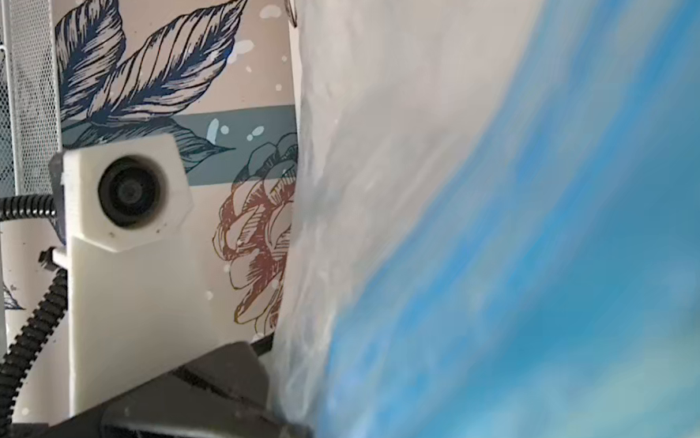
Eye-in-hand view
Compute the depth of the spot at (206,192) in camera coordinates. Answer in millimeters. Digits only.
667

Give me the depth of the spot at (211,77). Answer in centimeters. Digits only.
65.1

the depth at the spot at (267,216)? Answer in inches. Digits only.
27.0

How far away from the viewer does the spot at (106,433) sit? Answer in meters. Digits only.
0.146

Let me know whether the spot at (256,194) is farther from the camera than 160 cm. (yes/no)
no

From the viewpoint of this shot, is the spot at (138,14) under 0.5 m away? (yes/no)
no

